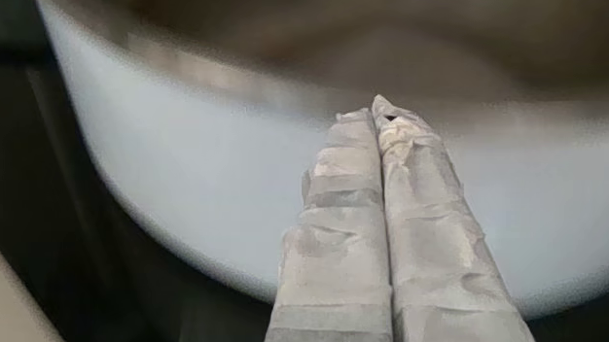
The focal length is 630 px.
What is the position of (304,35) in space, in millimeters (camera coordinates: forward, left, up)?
(355, 0, 77)

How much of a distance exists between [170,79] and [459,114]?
7.8 centimetres

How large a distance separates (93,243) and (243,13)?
0.16 metres

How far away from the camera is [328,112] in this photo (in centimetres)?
16.3

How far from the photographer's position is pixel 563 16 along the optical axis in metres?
0.33

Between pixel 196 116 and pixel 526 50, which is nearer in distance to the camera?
pixel 196 116

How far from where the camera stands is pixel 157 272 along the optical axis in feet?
0.83

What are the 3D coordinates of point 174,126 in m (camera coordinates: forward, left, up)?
(0.190, 0.039, 0.013)

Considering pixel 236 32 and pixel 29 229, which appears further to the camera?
pixel 236 32

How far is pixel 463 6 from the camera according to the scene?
35.7 cm

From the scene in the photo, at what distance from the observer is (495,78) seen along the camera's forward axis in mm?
327

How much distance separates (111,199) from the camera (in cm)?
27.8

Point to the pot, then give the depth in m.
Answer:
(169, 177), 0.212 m

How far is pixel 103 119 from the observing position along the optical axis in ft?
0.72

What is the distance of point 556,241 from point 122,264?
16.6 centimetres

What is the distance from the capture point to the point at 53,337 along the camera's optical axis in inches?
9.31

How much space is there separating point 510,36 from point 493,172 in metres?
0.19

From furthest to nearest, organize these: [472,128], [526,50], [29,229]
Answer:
[526,50]
[29,229]
[472,128]
